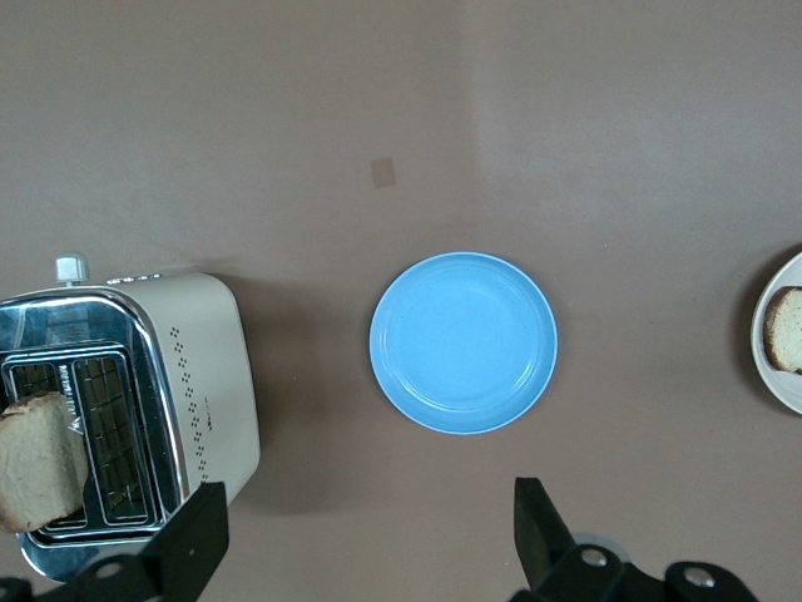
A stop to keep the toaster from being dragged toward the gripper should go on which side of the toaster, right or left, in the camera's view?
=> right
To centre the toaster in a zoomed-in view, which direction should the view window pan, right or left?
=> left
